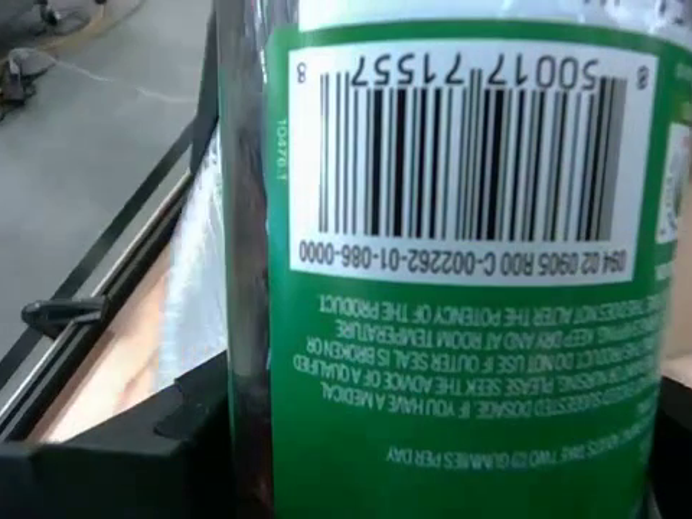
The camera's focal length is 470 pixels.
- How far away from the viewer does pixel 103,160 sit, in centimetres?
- About 195.7 cm.
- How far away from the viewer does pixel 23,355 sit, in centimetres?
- About 151.1 cm.
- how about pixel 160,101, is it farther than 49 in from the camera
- Yes.
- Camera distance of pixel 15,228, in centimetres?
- About 182.0 cm.
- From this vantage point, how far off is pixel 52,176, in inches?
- About 76.6 in.
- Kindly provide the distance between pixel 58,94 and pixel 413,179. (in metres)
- About 2.686 m.
